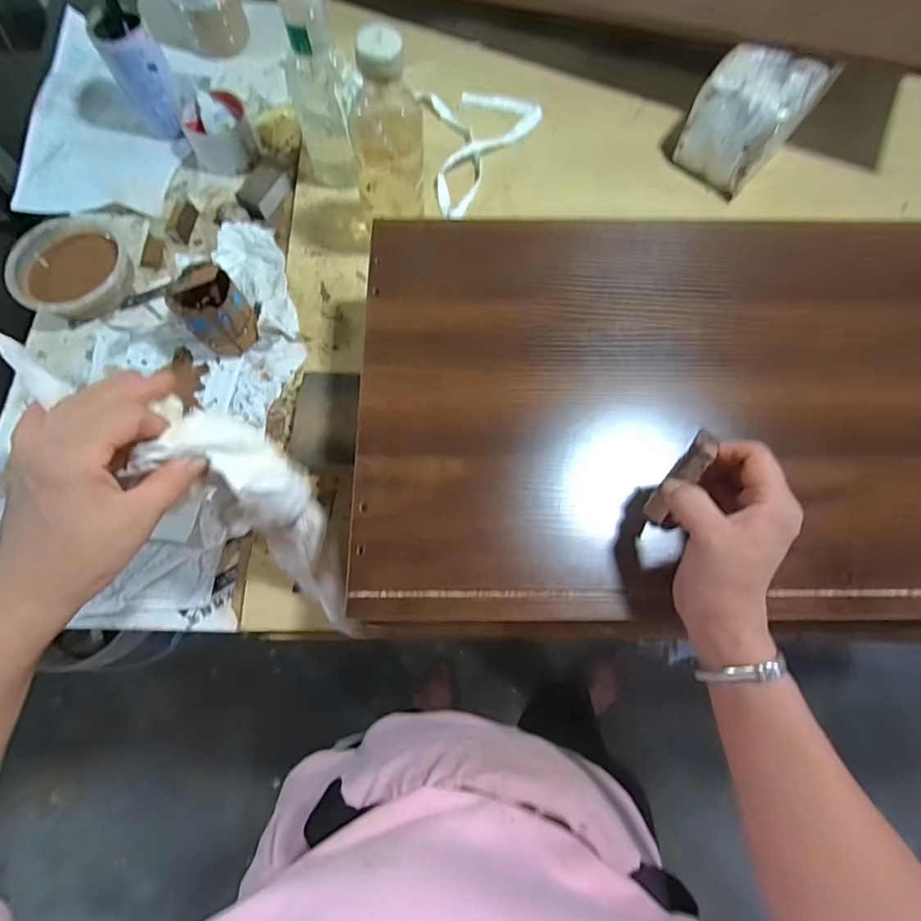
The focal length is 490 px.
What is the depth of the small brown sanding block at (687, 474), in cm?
32.8
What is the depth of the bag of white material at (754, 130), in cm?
58.3
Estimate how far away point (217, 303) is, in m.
0.491
